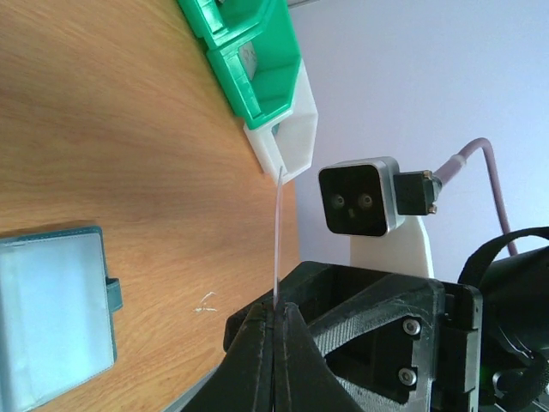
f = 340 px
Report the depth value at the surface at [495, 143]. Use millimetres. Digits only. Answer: 635
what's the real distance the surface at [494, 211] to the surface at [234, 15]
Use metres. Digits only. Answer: 0.571
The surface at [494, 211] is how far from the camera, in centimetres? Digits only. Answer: 62.9
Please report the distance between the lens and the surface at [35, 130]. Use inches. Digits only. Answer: 8.6
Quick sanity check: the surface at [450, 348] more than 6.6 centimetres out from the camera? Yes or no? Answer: yes
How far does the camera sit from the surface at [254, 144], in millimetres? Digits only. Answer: 514
